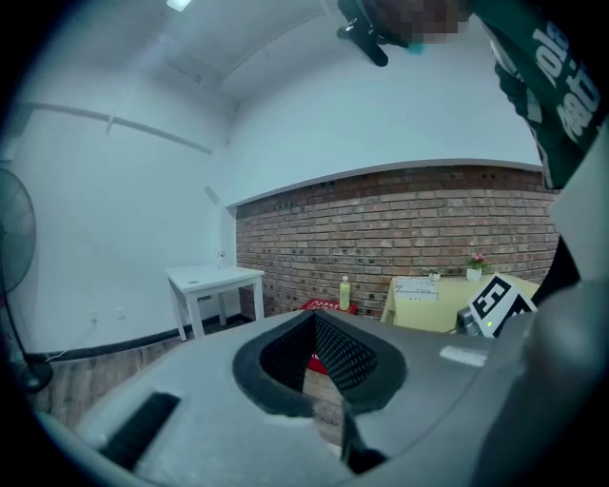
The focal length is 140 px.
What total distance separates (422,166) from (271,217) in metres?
1.245

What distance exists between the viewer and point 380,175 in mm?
853

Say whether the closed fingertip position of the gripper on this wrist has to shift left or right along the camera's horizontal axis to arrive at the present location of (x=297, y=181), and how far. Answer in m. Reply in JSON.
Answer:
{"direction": "left", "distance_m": 0.094}

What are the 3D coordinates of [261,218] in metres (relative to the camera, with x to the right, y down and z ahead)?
(-0.476, -0.228, 1.378)

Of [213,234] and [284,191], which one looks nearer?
[284,191]

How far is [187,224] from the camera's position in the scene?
122.0 cm

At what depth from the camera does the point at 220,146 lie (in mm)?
1446

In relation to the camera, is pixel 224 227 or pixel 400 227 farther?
pixel 224 227

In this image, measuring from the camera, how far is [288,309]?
119.7cm

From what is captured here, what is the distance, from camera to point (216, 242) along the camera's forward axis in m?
1.456

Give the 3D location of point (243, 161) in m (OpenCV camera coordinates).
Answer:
(-0.704, -0.856, 1.342)

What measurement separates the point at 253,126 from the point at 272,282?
67.24 inches

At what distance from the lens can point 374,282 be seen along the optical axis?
86.5 cm

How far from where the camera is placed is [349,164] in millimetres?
819

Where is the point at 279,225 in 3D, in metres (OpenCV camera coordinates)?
(-0.265, -0.136, 1.258)

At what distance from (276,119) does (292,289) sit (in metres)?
1.606

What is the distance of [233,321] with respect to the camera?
4.850ft

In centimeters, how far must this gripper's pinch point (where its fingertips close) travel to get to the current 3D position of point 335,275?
92.4

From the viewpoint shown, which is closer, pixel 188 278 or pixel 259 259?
pixel 188 278

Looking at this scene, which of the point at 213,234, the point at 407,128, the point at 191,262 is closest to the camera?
the point at 407,128

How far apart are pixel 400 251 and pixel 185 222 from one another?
188.4 centimetres

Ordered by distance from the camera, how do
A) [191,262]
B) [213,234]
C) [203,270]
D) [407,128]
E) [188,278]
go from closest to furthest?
[407,128]
[188,278]
[203,270]
[191,262]
[213,234]

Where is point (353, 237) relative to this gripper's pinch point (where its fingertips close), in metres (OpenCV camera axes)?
(0.290, -0.079, 0.833)

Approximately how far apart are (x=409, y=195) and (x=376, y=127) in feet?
1.580

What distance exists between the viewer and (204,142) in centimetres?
126.4

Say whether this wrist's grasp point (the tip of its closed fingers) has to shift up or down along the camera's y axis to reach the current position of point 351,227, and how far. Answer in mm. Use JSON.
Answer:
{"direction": "up", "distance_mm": 144}

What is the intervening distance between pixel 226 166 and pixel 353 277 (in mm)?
1831
